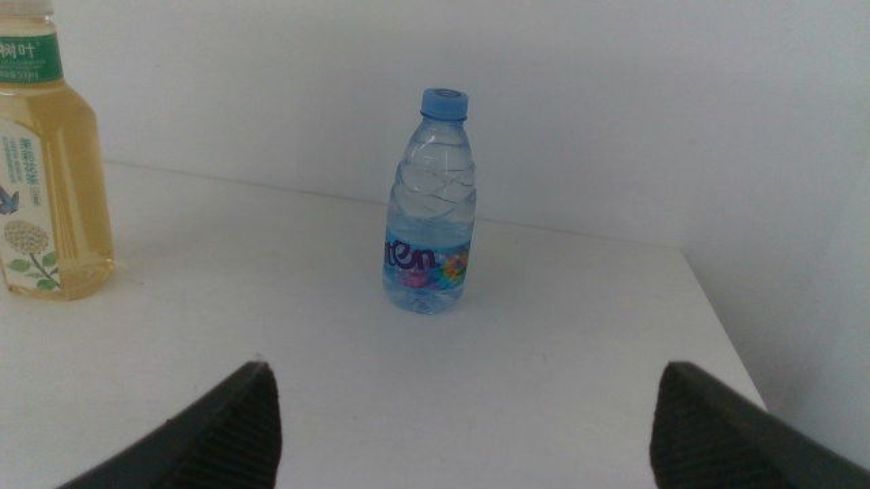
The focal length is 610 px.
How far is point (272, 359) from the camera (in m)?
0.403
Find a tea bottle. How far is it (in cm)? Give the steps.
Position in the image: (48, 162)
Opposite edges: (57, 38), (57, 299)
Apparent size = 299 - 38 = 261 px
Actual size ≈ 17.3 cm
Distance = focal length · actual size / apparent size = 610 · 17.3 / 261 = 40.4 cm
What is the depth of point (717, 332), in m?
0.517
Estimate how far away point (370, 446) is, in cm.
34.9
